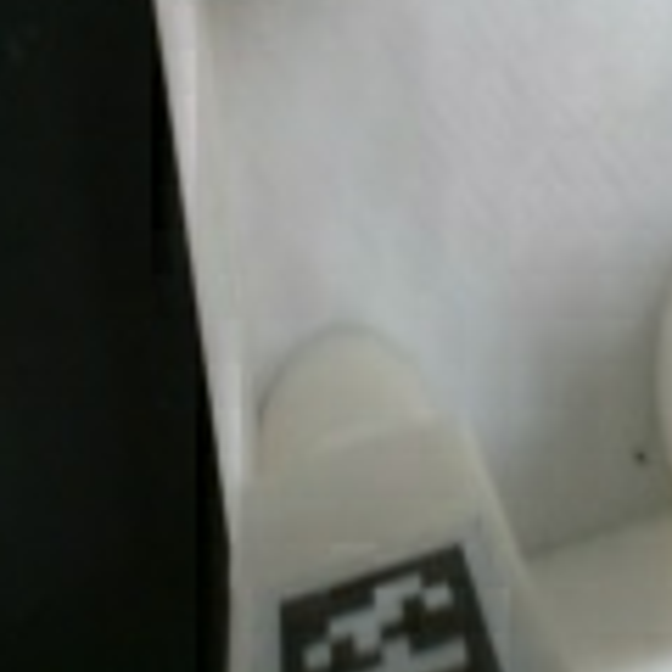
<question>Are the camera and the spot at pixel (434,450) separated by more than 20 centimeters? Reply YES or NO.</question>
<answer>NO.</answer>
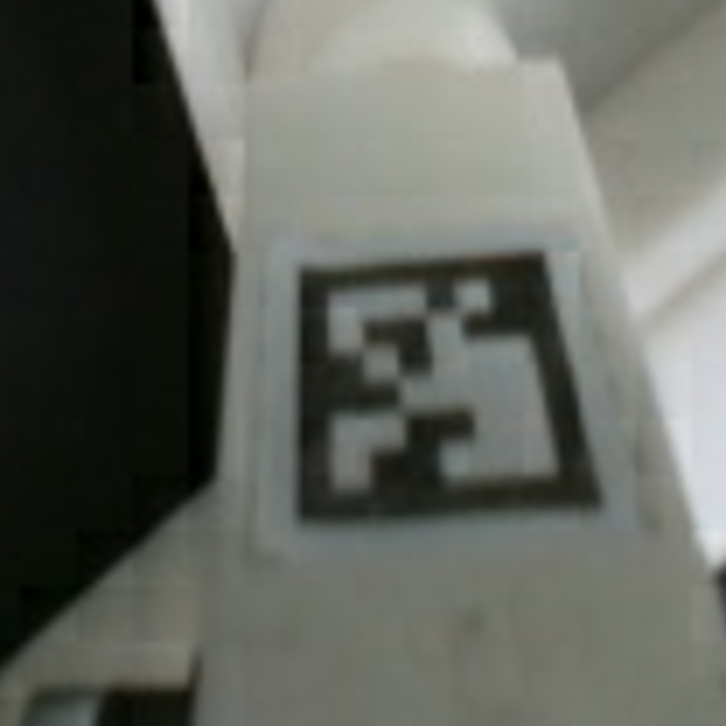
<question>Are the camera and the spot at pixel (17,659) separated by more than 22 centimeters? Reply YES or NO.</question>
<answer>NO.</answer>
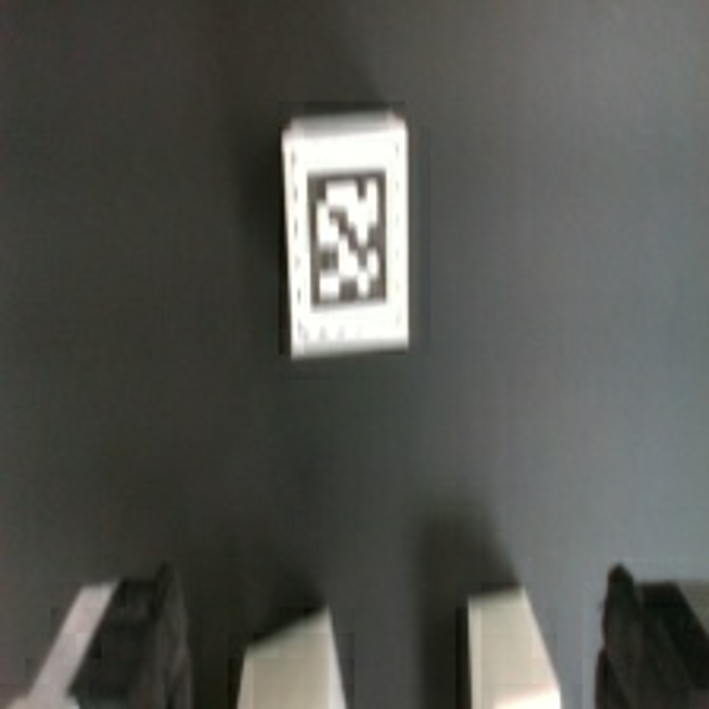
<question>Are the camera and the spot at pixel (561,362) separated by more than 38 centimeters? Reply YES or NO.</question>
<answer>NO.</answer>
